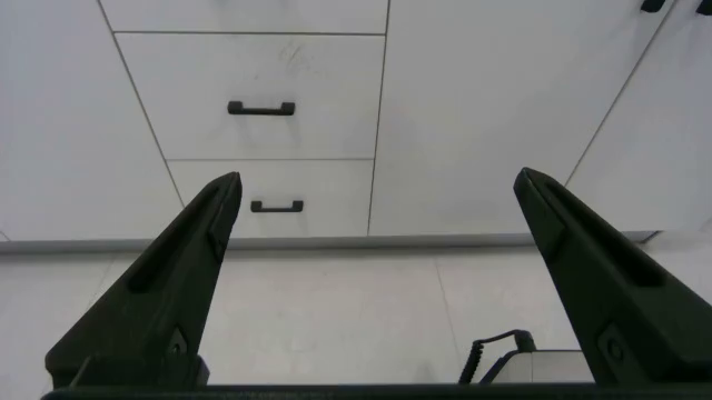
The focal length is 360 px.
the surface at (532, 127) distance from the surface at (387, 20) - 317 mm
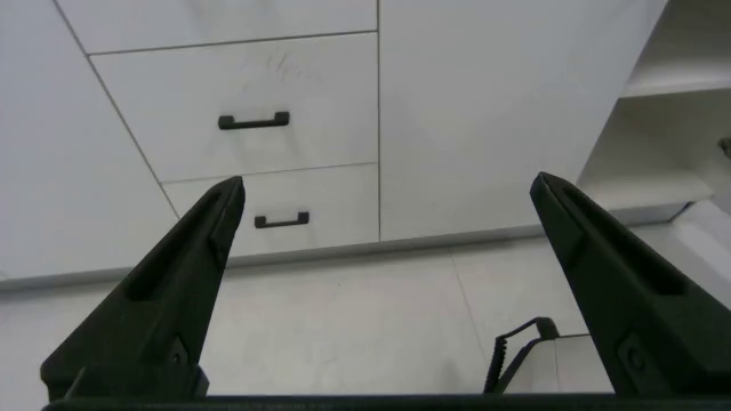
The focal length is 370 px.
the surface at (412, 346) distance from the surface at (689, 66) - 719 mm
